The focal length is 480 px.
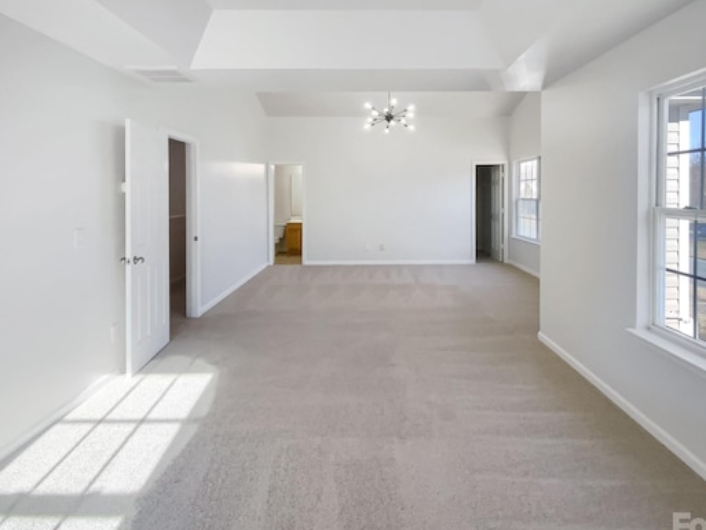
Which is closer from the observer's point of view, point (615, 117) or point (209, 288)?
point (615, 117)

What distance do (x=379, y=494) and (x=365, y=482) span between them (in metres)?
0.11

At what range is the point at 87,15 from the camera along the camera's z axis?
95.1 inches

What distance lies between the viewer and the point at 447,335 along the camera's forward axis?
447 centimetres

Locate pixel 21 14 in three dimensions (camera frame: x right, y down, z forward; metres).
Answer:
(-1.60, -1.21, 2.38)

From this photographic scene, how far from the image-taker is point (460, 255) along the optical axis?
9.33 m

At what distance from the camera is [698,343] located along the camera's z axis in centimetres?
230

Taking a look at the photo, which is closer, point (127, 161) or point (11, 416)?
point (11, 416)

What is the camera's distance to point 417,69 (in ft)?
10.6

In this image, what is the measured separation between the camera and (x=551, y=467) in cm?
224

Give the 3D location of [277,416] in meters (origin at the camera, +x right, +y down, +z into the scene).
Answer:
(-0.45, 0.90, 2.88)

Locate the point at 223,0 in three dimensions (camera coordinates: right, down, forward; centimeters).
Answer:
(-82, -167, 306)

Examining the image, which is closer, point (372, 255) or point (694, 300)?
point (694, 300)

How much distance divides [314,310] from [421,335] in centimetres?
154

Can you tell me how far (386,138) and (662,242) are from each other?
7.05 metres

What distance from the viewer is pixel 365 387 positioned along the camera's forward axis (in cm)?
329

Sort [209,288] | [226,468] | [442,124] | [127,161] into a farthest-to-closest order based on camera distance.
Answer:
1. [442,124]
2. [209,288]
3. [127,161]
4. [226,468]

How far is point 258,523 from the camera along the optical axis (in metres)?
1.93

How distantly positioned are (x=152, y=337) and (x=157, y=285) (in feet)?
1.41

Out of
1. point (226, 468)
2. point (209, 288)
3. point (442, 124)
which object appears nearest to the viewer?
point (226, 468)

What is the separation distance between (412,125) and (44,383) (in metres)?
6.97

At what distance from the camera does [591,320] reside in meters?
3.27

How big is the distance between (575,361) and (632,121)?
1.75 m
